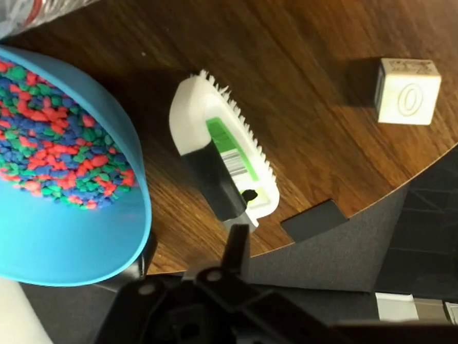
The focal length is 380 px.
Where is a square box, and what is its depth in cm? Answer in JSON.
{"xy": [408, 76], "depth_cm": 20.7}
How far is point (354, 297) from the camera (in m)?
1.365
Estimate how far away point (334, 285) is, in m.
1.322
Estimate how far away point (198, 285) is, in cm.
11.2
